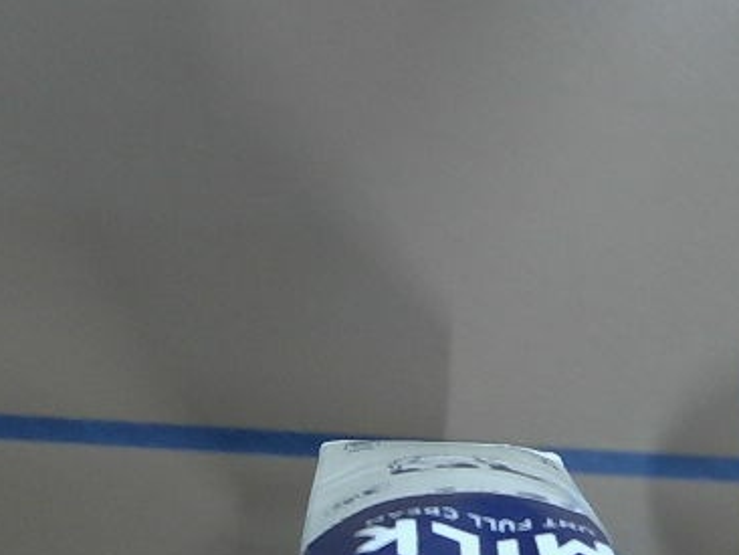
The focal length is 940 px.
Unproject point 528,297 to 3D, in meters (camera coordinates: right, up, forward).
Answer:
(0.061, -0.008, 0.357)

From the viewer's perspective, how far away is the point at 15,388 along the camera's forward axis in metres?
0.356

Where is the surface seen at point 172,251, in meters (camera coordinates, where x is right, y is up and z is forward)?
(-0.074, 0.010, 0.356)

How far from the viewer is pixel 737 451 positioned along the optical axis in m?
0.359

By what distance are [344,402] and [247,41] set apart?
0.141 metres

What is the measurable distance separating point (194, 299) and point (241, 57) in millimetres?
93

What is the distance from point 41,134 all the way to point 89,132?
1.8 centimetres

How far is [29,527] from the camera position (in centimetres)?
35.7

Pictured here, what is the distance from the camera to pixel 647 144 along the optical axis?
35.6cm

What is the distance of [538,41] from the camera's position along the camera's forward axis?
0.356 metres

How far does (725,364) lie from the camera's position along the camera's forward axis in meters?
0.358

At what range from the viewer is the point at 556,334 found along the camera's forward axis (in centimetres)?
35.7

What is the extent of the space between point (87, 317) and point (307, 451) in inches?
3.79

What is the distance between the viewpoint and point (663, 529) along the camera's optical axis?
1.177ft

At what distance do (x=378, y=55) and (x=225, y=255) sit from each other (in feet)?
0.312

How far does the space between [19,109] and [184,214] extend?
0.072 meters

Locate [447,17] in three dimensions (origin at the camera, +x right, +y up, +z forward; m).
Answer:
(0.030, 0.099, 0.355)

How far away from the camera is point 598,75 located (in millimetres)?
356
